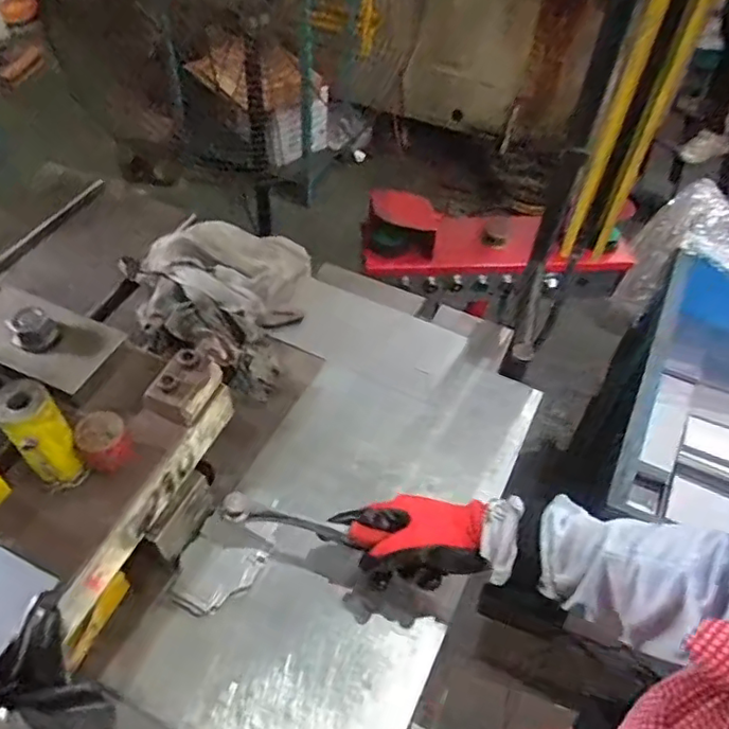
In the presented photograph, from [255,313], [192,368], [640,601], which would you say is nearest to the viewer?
[640,601]

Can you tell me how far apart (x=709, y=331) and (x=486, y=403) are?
1076 millimetres

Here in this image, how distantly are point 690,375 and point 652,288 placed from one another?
289 millimetres

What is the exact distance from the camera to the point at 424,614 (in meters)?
0.60

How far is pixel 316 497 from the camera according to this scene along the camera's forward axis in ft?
2.20

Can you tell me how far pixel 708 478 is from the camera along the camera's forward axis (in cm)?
142.0

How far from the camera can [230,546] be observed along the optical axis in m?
0.61

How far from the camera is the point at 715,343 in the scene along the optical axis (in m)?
1.57

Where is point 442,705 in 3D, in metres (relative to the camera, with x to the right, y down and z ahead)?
(0.165, 0.720, 1.305)

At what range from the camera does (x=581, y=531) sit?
0.49 m

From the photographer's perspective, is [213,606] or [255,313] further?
[255,313]

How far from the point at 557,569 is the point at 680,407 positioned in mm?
1228

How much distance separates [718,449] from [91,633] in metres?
1.41

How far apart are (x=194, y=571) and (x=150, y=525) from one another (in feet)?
0.25

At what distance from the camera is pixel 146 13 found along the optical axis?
2.00 metres

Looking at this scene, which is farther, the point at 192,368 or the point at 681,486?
the point at 681,486

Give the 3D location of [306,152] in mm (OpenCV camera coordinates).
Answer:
(-240, -883, 2568)

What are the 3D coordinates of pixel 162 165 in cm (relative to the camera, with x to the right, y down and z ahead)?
(-77.8, -76.6, 238.0)

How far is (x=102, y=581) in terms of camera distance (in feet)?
1.66

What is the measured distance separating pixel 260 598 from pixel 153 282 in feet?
1.59

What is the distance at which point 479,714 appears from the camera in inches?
51.19

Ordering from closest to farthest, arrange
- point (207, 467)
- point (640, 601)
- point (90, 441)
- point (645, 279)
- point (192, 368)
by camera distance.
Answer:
point (640, 601) < point (90, 441) < point (192, 368) < point (207, 467) < point (645, 279)

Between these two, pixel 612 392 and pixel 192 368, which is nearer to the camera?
pixel 192 368
